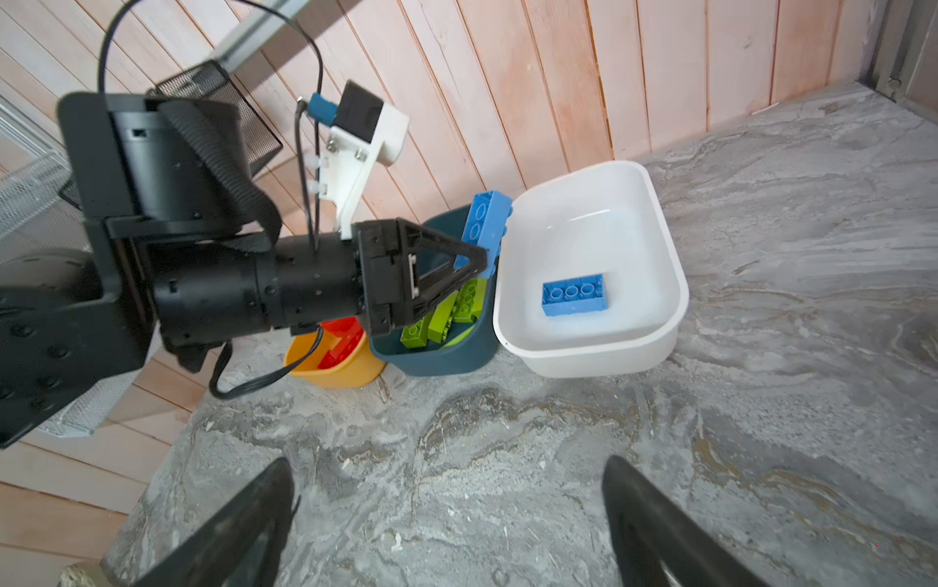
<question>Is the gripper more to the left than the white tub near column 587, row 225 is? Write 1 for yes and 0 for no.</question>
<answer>1</answer>
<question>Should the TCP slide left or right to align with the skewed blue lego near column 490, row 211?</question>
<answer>right</answer>
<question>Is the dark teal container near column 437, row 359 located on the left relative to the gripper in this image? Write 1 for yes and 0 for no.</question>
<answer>1</answer>
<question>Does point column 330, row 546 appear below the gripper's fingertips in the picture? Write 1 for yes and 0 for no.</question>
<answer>1</answer>
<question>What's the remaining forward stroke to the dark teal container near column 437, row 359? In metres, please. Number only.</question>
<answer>0.227</answer>
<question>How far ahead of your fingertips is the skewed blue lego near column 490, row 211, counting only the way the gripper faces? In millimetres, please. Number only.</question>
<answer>199</answer>
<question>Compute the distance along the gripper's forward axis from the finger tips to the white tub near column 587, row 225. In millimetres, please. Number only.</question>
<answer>372</answer>
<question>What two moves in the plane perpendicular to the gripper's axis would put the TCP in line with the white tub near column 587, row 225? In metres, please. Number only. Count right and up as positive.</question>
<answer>[0.183, -0.037]</answer>
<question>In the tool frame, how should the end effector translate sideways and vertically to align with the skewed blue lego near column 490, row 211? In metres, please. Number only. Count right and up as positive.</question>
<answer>[0.030, 0.023]</answer>
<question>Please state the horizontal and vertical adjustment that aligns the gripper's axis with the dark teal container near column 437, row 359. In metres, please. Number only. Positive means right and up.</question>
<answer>[-0.016, -0.137]</answer>
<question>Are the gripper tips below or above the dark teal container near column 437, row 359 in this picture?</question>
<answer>below</answer>
